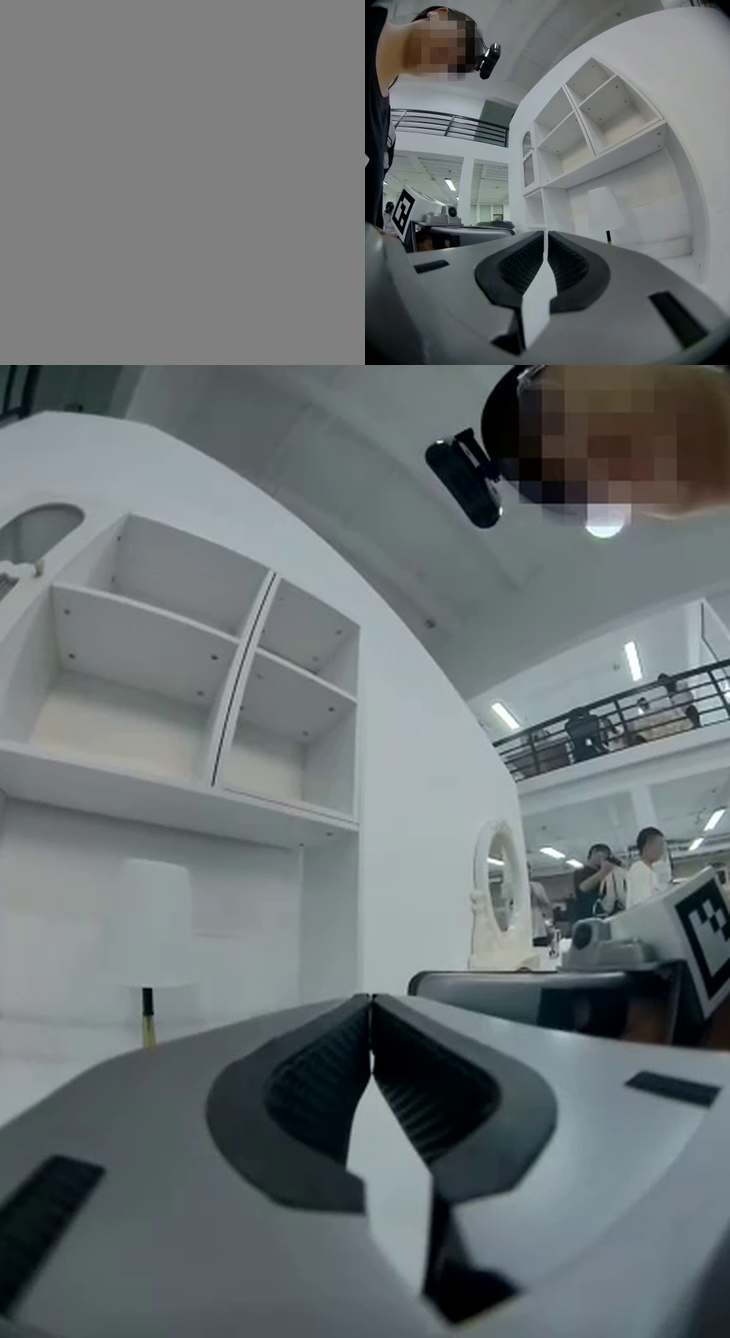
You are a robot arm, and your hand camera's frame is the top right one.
The distance between the camera and point [603, 218] comes out to 38.1 cm.
Between the lamp at [606, 211] and point [627, 142], the one more in the foreground is point [627, 142].
The difference in camera distance, point [497, 142] minus point [614, 164], is 216.5 cm.
The camera sees point [602, 192] at a depth of 41.0 cm.
Seen from the camera, point [610, 162] lies at a depth of 44.8 cm.
Point [465, 178] sits 177.7 cm from the camera.
